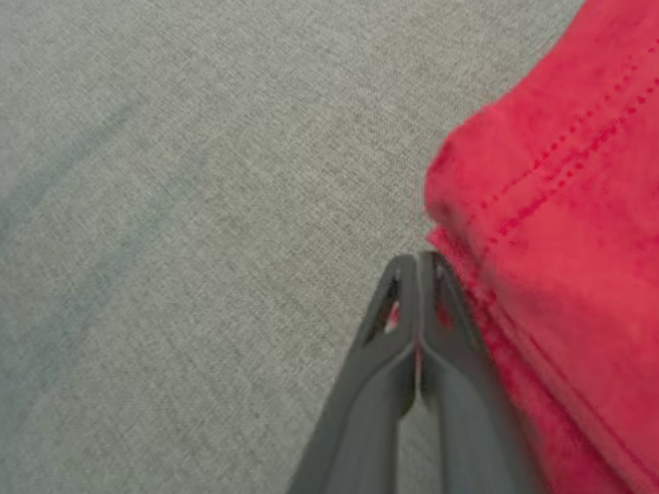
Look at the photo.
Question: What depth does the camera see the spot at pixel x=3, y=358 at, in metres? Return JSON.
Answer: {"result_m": 0.18}

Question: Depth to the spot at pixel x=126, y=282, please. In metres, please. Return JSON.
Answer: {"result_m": 0.17}

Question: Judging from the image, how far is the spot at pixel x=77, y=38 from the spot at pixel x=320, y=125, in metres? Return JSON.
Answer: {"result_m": 0.14}

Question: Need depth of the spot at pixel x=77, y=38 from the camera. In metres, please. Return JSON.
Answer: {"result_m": 0.24}

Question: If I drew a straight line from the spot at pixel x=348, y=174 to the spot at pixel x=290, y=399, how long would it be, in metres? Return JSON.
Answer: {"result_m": 0.07}

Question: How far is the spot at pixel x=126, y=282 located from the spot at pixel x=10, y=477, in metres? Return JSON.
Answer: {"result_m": 0.06}

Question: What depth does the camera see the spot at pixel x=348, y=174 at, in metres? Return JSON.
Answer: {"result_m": 0.15}

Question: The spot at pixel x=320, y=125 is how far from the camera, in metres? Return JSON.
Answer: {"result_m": 0.17}

